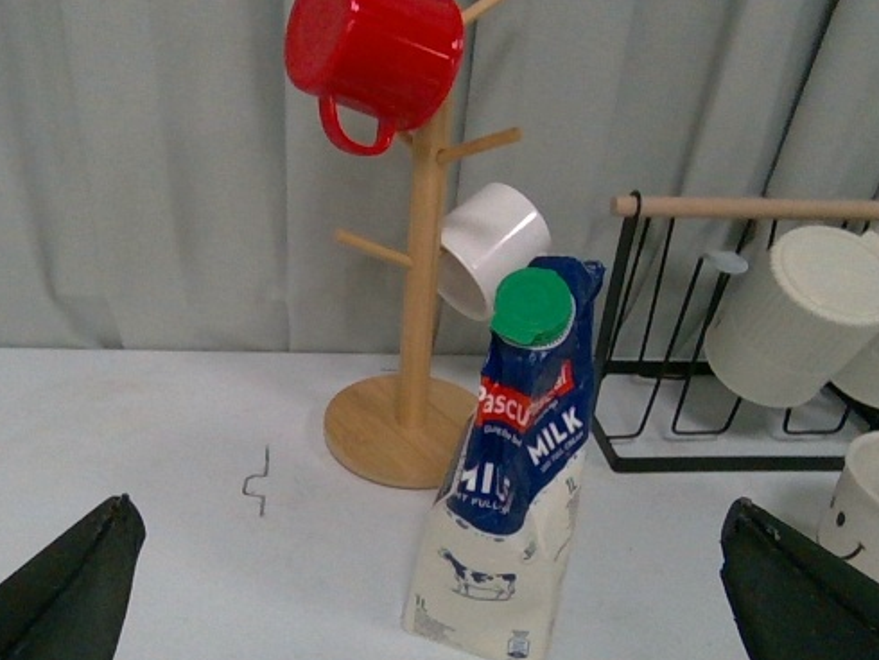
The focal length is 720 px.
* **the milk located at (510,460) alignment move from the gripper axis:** 5.8 centimetres to the right, 11.8 centimetres down.
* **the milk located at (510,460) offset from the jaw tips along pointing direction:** 15.8 centimetres.
